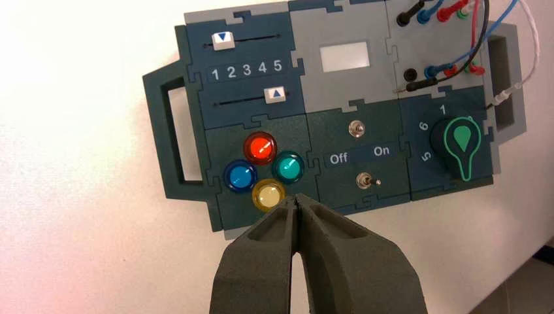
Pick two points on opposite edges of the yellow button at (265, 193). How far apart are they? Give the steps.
True size ≈ 3.3 cm
Opposite edges: (253, 203), (280, 182)
Size in pixels = √((280 - 253)² + (203 - 182)²) = 34 px
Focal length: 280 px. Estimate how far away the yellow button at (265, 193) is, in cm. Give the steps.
Distance = focal length × true size / size in pixels = 280 × 3.3 / 34 = 27.2 cm
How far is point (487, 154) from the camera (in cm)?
31.4
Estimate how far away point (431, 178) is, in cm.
30.7
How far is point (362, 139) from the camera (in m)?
0.295
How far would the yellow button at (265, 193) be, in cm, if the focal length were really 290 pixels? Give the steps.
Distance = focal length × true size / size in pixels = 290 × 3.3 / 34 = 28.1 cm
